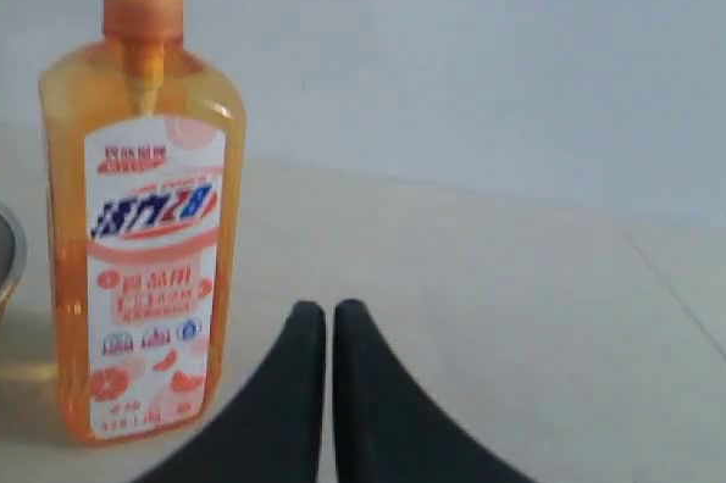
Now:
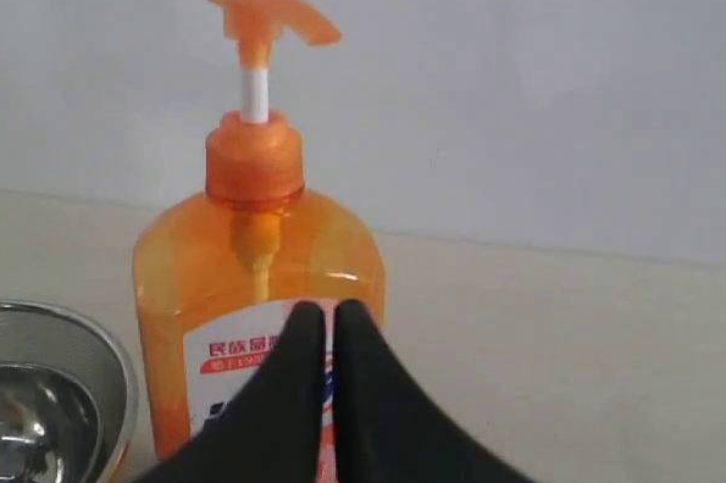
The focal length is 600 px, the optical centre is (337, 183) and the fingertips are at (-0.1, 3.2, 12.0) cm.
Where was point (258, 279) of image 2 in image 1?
[146, 100]
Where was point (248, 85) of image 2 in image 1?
out of view
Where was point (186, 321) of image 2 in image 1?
[86, 125]
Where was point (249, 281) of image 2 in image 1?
[138, 100]
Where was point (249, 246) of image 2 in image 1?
[139, 73]
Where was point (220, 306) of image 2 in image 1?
[115, 117]
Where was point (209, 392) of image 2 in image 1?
[104, 190]
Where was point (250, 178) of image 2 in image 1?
[141, 17]
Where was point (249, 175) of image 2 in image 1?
[140, 14]
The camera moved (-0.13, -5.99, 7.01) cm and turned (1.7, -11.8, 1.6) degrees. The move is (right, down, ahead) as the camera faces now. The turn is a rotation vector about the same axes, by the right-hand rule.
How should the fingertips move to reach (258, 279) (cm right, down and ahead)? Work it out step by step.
Match in image 1: (146, 100)
Lens distortion: small
With the camera's turn undone = (146, 100) rotated by (-1.7, 11.8, -1.6) degrees = (274, 125)
Shift in y = 125 - 279 = -154 px
Pixels from centre = 125 - 183 = -58 px
Depth = (focal length · move down - pixels from centre · move ahead) / shift = (600 · (-5.99) - (-58) · 7.01) / (-154) = (-3594 - (-406.58)) / (-154) = -3187.42 / (-154) = 20.7 cm
Right of the camera = (x - centre x) · depth / focal length = (258 - 337) · 20.7 / 600 = -2.7 cm
Down from the camera = (y - centre y) · depth / focal length = (279 - 183) · 20.7 / 600 = 3.3 cm
From the fingertips = (right, down, depth) - fingertips = (-2.7, 3.3, 20.7) - (-0.1, 3.2, 12.0) = (-2.6, 0.1, 8.7) cm
Between the fingers? no
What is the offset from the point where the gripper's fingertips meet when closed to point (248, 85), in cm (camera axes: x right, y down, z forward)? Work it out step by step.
Match in image 1: out of view, so can't triangulate
Depth by eye ≈ 20.7 cm
Right of the camera = (x - centre x) · depth / focal length = (248 - 337) · 20.7 / 600 = -3.1 cm
Down from the camera = (y - centre y) · depth / focal length = (85 - 183) · 20.7 / 600 = -3.4 cm
From the fingertips = (right, down, depth) - fingertips = (-3.1, -3.4, 20.7) - (-0.1, 3.2, 12.0) = (-3.0, -6.6, 8.7) cm
Between the fingers? no
